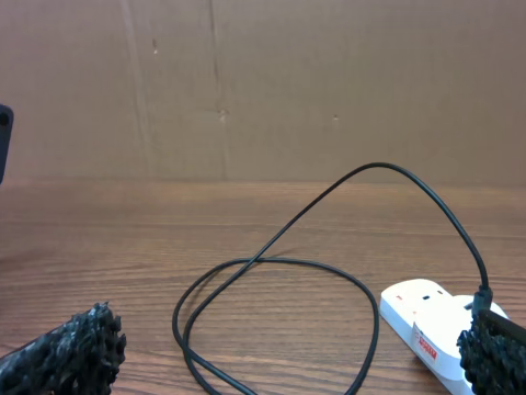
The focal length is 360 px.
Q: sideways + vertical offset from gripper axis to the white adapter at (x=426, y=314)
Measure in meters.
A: Move the gripper 0.099 meters right and 0.127 meters down.
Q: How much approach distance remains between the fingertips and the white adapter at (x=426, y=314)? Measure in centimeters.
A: 14.2 centimeters more.
